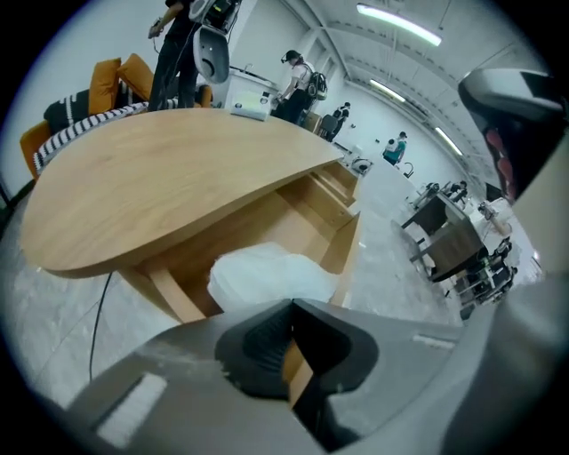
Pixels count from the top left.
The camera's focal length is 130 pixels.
the drawer at pixel (348,242) distance from viewpoint (mm)	228
the point at (252,134) to the drawer at pixel (348,242) dist (mm)	298
the point at (388,299) camera range (mm)	725
the point at (268,176) or the point at (334,204) farther away	point at (334,204)
the point at (374,139) camera distance (mm)	3587
dist the point at (268,176) to the point at (388,299) (mm)	1049
